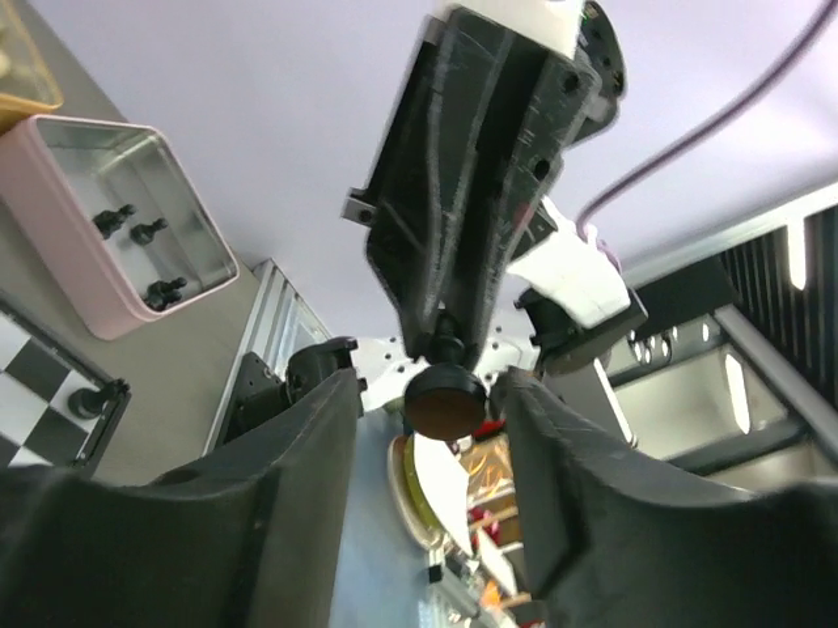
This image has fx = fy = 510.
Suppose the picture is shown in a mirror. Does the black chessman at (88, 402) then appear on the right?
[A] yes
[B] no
[A]
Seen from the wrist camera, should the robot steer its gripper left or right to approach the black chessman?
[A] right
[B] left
[B]
